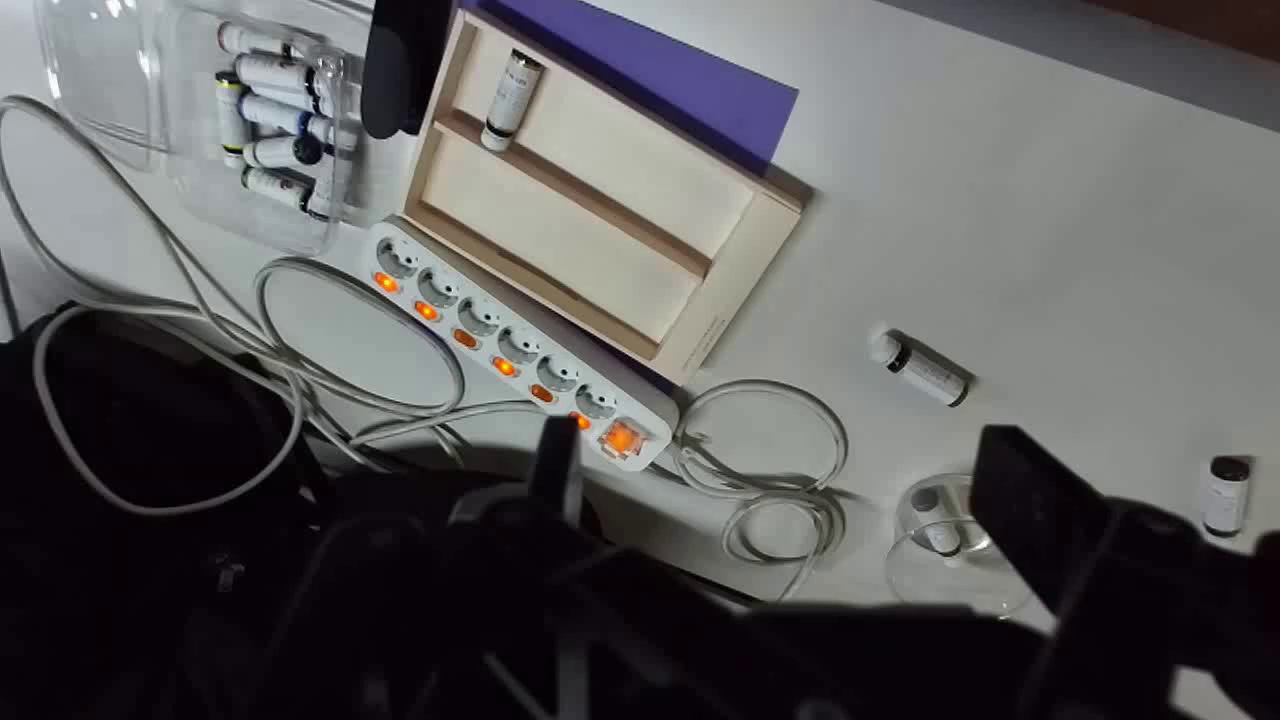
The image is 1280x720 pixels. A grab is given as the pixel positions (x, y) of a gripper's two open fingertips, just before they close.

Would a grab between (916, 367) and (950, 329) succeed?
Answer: No

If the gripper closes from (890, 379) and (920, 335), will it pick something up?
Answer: Yes

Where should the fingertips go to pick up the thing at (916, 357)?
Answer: [[899, 387], [951, 348]]

